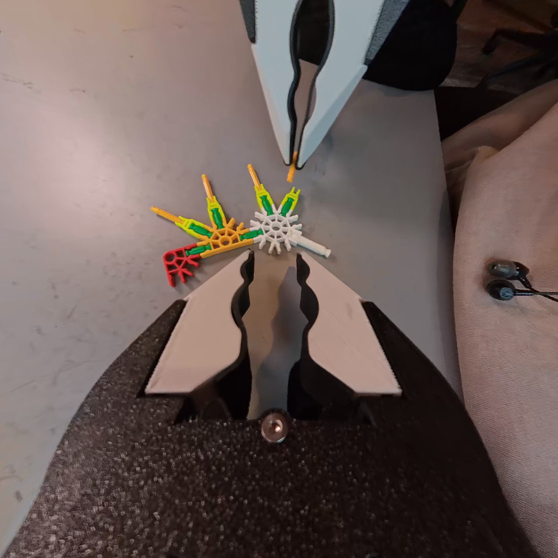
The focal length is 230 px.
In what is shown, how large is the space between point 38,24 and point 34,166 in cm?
15.0

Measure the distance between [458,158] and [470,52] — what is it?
1813mm

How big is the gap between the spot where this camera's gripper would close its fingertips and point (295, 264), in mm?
22

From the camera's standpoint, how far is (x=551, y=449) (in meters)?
0.12

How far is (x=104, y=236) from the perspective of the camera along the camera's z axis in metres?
0.16

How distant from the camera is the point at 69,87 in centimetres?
19.3

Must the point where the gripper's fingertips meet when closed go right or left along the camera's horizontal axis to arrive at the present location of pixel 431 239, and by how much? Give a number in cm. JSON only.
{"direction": "right", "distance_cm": 12.1}

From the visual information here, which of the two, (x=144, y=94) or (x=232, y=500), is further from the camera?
(x=144, y=94)

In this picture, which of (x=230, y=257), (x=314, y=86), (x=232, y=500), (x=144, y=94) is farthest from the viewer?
(x=144, y=94)

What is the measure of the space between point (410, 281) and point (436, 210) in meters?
0.07

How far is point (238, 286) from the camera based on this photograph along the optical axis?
0.10 meters

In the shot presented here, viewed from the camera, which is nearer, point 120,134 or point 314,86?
point 314,86

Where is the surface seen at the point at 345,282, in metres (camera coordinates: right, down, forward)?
(0.048, 0.002, 0.170)

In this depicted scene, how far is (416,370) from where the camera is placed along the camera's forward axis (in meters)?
0.07

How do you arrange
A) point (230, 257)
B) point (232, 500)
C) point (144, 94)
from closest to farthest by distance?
1. point (232, 500)
2. point (230, 257)
3. point (144, 94)

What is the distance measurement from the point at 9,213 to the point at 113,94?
12.4 cm

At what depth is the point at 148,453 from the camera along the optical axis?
0.05 m

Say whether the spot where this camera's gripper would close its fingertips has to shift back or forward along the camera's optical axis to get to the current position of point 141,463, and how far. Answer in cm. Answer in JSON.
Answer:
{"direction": "back", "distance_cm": 10.6}

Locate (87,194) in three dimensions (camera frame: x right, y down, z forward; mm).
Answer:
(-139, -62, 170)

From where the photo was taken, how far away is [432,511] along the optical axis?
4.1 cm

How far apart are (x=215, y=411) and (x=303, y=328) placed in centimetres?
10.6

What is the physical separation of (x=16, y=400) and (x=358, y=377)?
189 millimetres

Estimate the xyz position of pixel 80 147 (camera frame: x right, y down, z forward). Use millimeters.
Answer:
(-152, -100, 179)

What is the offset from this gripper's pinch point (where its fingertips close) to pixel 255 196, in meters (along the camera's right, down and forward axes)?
(-0.018, -0.050, 0.030)

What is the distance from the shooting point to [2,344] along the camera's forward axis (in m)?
0.14

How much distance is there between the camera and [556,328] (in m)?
0.13
